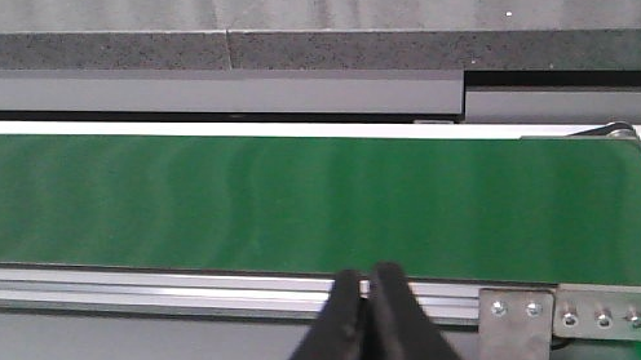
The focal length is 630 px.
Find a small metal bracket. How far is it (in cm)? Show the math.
Pixel: (514, 316)
Edges: (480, 343), (549, 347)
Size in the image = √((549 - 480)² + (347 - 343)²) = 69 px
Actual size ≈ 3.2 cm
Distance = focal length × actual size / size in the image = 630 × 3.2 / 69 = 29.2 cm
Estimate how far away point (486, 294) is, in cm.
29.2
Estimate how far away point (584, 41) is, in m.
0.555
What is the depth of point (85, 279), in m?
0.327
